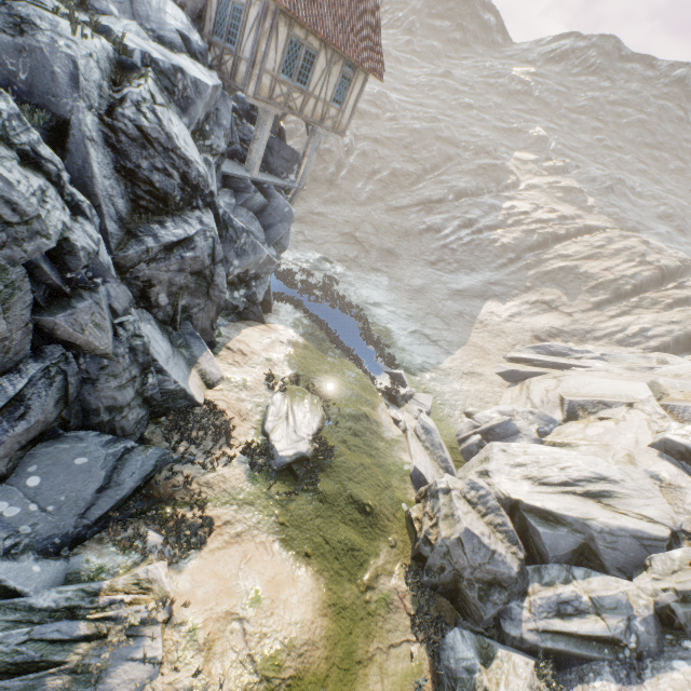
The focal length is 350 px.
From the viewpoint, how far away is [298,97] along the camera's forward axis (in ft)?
49.6

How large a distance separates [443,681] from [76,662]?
8171 millimetres

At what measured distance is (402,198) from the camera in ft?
128

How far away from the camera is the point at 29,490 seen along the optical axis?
6.18 m

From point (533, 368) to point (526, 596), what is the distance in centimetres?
1689

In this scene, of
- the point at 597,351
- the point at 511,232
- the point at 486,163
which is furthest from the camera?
the point at 486,163

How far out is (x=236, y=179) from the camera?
16.8 meters

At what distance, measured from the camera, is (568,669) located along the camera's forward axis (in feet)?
29.1

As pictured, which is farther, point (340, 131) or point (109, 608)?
point (340, 131)

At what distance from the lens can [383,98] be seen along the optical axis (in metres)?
51.8

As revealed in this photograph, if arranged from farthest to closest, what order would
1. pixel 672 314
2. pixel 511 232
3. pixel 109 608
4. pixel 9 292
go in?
1. pixel 511 232
2. pixel 672 314
3. pixel 109 608
4. pixel 9 292

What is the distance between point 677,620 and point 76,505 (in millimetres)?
14348

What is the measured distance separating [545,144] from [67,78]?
70.5 m

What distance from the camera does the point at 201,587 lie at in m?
7.13

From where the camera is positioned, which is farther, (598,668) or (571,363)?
(571,363)

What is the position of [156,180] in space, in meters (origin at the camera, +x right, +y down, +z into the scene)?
(-5.06, -4.40, 9.23)

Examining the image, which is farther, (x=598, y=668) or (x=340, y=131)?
(x=340, y=131)

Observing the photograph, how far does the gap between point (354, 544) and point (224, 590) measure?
410 centimetres

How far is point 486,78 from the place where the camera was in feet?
235

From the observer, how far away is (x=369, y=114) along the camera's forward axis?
4762 centimetres

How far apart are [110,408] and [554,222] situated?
153 ft

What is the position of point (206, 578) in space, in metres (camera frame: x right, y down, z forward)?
(-2.96, 4.97, 7.38)

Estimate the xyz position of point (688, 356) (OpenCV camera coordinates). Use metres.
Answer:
(25.89, 0.86, 26.09)
